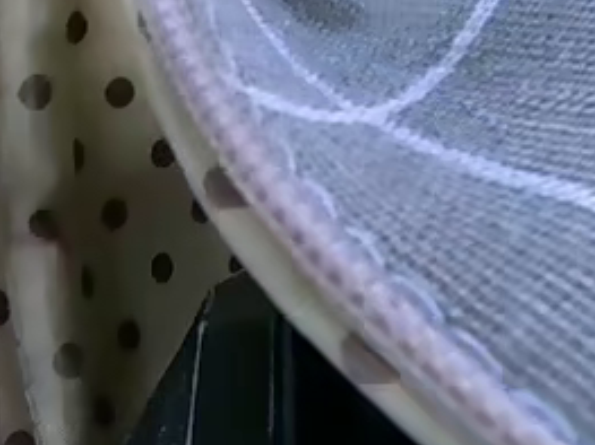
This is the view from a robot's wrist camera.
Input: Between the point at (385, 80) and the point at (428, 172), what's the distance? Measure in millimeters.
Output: 12 millimetres
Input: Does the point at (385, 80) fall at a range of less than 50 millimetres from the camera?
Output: No
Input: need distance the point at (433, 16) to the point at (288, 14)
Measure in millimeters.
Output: 13 millimetres
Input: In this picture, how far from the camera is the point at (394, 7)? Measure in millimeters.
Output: 82 millimetres
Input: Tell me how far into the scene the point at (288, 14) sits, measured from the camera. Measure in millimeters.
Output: 81 millimetres
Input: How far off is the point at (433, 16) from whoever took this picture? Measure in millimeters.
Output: 79 millimetres
